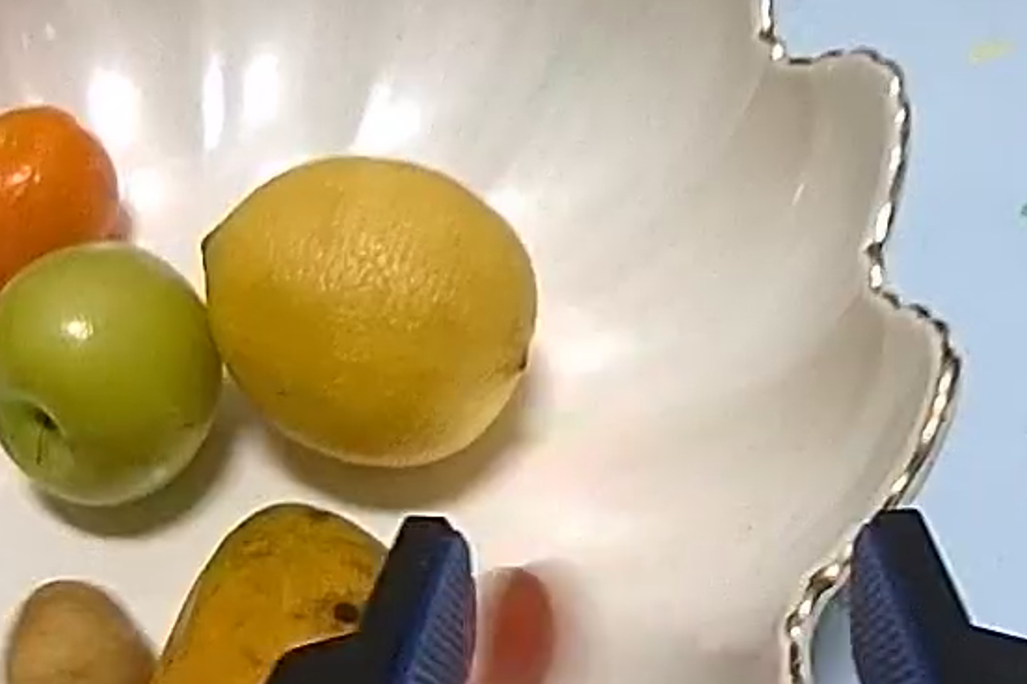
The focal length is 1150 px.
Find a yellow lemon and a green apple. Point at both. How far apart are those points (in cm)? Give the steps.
Yellow lemon: pixel (367, 294), depth ≈ 18.1 cm
Green apple: pixel (99, 361), depth ≈ 18.0 cm
Difference across the image ≈ 5.0 cm
Depth difference = 18.1 - 18.0 = 0.1 cm
Total distance = √(difference across the image² + depth difference²) = √(5.0² + 0.1²) = 5.0 cm
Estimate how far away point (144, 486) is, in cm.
19.0
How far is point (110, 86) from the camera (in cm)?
27.4
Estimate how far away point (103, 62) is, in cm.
27.3
